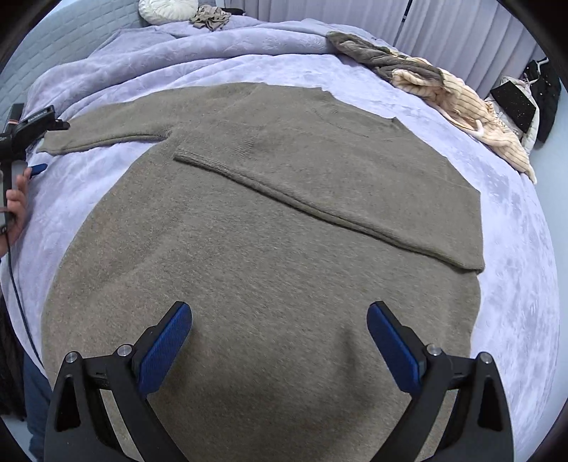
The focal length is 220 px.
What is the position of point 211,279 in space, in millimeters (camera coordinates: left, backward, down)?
(49, -154, 27)

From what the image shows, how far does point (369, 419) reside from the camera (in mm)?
110

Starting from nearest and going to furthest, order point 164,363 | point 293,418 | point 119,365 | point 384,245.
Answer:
1. point 119,365
2. point 164,363
3. point 293,418
4. point 384,245

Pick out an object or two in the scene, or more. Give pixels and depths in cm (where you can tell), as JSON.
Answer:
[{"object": "brown sweater", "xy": [249, 249], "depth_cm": 16.9}, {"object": "bed", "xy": [515, 284]}]

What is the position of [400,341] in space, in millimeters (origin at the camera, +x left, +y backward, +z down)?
(-51, -74, 41)

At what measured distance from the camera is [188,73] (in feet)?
1.109

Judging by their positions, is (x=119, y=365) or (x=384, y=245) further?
(x=384, y=245)

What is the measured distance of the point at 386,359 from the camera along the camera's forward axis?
0.274 feet

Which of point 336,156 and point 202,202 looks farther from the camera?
point 336,156

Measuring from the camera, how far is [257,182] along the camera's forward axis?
0.199m

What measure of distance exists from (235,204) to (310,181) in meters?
0.077

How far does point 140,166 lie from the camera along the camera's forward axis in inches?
7.69

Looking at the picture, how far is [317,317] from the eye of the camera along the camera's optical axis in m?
0.147

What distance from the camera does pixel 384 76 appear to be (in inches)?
15.18

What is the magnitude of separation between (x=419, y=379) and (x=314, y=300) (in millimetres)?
101

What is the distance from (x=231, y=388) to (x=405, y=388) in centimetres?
10.5

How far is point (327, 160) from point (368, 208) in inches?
2.82

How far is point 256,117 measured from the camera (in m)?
0.251
